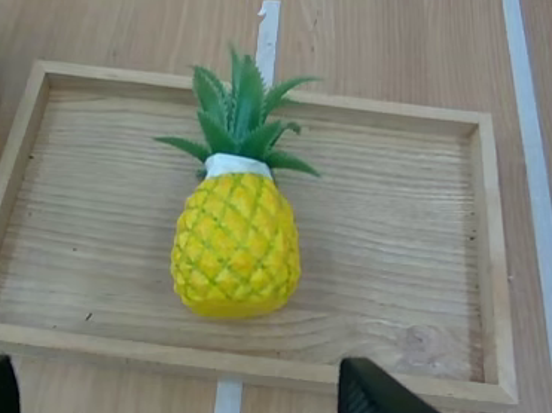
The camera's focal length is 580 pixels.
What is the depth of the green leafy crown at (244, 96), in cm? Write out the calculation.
Actual size ≈ 4.6 cm
Endpoints: (237, 155), (250, 56)
Size in the image = sqrt((250 - 237)^2 + (155 - 56)^2) = 100 px
Distance = focal length * actual size / size in the image = 580 * 4.6 / 100 = 26.7 cm
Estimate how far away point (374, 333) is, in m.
0.28
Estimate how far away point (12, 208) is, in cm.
30.5
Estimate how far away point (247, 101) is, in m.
0.27
